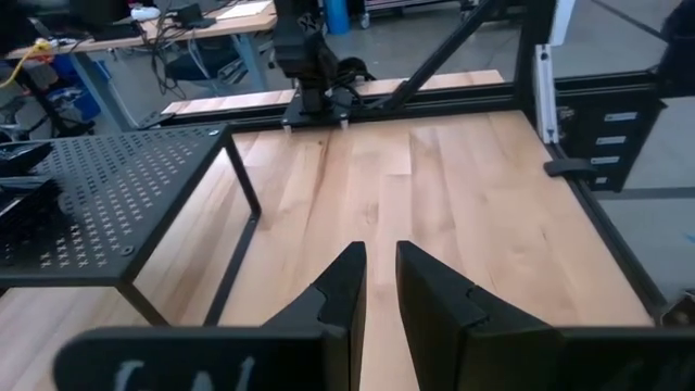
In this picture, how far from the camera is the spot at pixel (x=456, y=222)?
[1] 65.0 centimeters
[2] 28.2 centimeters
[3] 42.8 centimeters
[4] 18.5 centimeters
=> 3
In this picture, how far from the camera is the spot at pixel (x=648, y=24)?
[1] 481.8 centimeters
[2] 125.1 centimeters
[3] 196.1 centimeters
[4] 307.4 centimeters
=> 4
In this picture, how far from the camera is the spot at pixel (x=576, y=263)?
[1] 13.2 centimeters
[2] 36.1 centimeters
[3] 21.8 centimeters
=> 2
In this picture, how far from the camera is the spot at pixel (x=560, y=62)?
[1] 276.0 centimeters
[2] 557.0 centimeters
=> 1
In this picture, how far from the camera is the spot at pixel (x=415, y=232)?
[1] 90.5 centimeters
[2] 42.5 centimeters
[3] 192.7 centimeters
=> 2
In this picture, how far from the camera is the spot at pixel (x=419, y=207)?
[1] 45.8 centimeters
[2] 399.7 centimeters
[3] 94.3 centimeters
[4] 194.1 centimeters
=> 1
